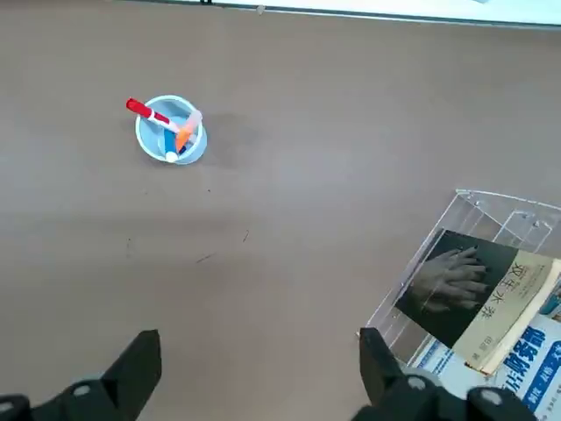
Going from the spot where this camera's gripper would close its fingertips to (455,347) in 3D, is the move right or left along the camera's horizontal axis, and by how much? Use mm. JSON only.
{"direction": "right", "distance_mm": 237}

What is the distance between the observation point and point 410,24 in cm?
58.1

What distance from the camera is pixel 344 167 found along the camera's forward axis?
0.58 meters

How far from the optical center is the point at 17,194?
54.6 centimetres

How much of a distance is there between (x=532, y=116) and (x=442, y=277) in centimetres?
34.6

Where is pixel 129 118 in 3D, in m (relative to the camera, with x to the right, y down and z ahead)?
(-0.250, -0.153, 0.554)

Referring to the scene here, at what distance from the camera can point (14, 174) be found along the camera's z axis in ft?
1.79

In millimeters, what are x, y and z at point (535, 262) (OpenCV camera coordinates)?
(315, 63, 418)

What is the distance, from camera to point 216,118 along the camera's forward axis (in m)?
0.56

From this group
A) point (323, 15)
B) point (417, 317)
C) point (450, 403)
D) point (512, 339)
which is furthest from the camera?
point (323, 15)

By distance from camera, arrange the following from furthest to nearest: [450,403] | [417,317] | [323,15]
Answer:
[323,15] → [417,317] → [450,403]

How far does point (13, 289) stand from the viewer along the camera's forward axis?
1.815ft

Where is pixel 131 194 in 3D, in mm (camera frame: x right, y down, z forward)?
(-248, -29, 560)

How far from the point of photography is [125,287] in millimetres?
567

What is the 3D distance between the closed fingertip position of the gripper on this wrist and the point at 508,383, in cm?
40.5

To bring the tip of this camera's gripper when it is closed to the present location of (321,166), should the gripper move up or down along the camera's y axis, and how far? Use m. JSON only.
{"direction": "up", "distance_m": 0.133}

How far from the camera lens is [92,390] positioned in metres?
0.10

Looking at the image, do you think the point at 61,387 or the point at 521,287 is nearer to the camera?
the point at 521,287

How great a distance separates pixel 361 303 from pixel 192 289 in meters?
0.29

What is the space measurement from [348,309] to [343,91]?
378 millimetres

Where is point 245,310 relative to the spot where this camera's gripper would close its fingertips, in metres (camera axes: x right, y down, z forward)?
(-0.053, 0.114, 0.428)

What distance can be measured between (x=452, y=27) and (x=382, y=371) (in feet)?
2.18

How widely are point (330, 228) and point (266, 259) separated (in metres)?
0.12

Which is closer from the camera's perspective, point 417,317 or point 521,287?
point 521,287

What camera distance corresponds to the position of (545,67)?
60.2 centimetres

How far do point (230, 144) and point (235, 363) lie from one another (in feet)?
1.24

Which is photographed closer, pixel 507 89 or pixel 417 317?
pixel 417 317
